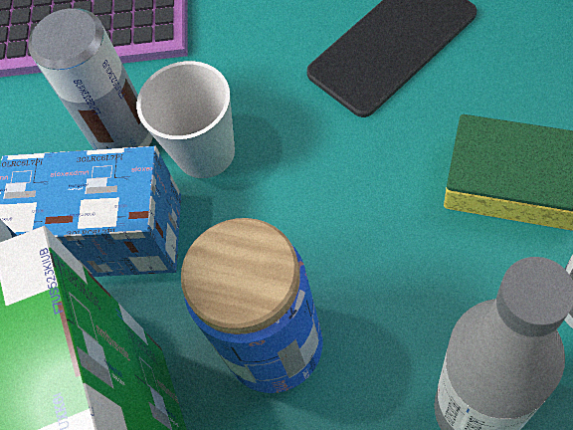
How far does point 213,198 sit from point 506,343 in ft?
1.071

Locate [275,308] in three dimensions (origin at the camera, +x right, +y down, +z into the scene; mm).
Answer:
(-6, 50, 406)

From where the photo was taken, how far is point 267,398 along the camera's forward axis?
0.534 m

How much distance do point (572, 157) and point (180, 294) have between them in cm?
31.1

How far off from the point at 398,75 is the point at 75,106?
10.32 inches

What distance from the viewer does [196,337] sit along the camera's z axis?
0.560 metres

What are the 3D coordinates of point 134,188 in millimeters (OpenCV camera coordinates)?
(-106, -18, 534)

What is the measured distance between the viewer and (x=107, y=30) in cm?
68.4

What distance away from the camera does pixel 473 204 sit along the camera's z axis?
22.16 inches

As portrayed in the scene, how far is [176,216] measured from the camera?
59.6 cm

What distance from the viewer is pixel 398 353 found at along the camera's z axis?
536mm

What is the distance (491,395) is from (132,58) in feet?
1.473

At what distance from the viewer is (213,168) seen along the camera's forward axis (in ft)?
1.991

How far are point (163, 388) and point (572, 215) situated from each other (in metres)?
0.314

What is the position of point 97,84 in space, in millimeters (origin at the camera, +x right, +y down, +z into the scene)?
(-134, -93, 544)

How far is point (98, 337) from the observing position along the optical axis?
0.389 meters

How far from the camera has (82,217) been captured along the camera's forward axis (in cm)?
52.9

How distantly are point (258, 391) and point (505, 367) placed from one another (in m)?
0.228
